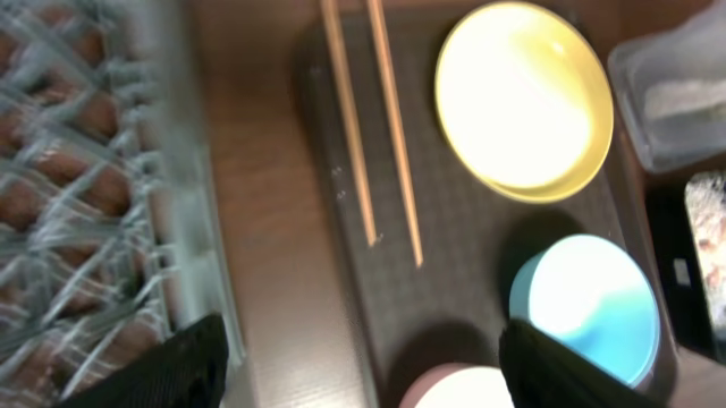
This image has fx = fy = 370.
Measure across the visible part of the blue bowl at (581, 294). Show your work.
Real size ≈ 11.8 cm
Opposite edges: (530, 260), (660, 338)
Apparent size = sqrt((660 - 530)^2 + (338 - 260)^2) = 152 px
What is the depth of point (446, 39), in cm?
33.7
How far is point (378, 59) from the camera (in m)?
0.32
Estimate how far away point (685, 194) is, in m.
0.35
